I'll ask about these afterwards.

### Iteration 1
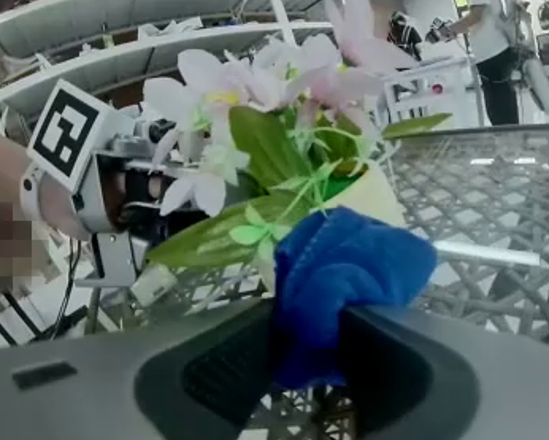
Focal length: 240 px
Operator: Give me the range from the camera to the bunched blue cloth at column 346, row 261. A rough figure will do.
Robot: 9 cm

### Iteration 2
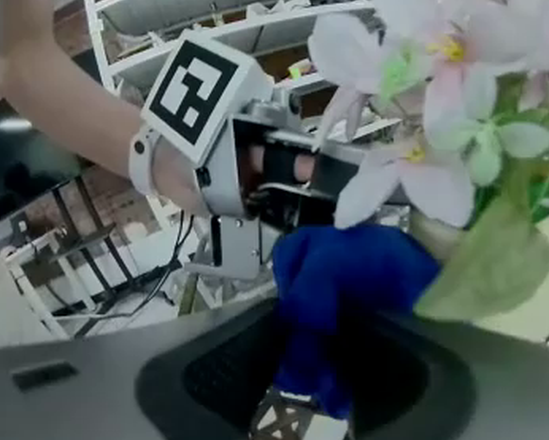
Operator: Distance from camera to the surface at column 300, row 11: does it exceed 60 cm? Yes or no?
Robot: yes
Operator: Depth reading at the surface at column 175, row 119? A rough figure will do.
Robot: 13 cm

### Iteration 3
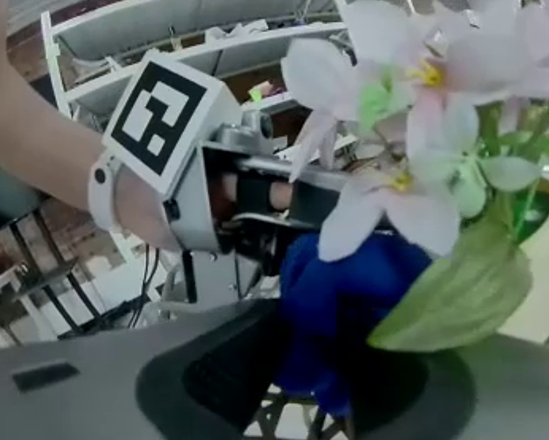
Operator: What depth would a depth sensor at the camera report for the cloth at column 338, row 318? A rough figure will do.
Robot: 9 cm
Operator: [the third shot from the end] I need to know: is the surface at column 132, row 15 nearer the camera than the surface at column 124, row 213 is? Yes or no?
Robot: no
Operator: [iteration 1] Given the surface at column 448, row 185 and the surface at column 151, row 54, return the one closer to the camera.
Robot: the surface at column 448, row 185
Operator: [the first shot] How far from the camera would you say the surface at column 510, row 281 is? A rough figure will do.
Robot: 12 cm
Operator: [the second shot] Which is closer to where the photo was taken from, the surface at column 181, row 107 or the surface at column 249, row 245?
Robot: the surface at column 181, row 107
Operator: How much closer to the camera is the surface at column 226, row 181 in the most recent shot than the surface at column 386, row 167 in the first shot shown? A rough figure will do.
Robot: 24 cm
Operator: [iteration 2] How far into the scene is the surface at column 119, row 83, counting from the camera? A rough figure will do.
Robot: 124 cm
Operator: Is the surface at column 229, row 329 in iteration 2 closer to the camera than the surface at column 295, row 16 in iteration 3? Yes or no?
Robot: yes
